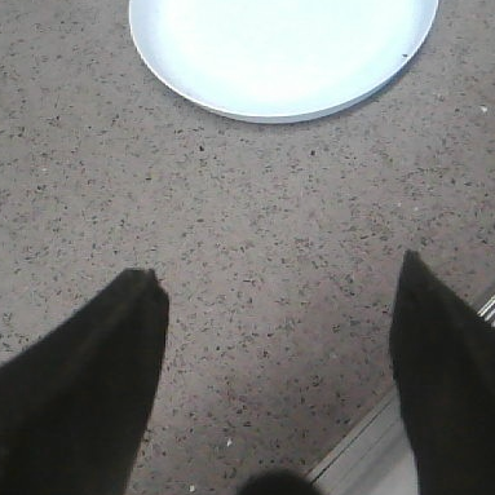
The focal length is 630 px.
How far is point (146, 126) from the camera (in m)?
0.360
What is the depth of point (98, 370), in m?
0.089
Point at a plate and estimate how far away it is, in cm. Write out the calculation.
Location: (284, 1)
Edges: (129, 5), (436, 5)
Apparent size = 436 - 129 = 307 px
Actual size ≈ 18.1 cm
Depth = focal length * actual size / apparent size = 630 * 18.1 / 307 = 37.1 cm
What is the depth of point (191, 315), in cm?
30.1
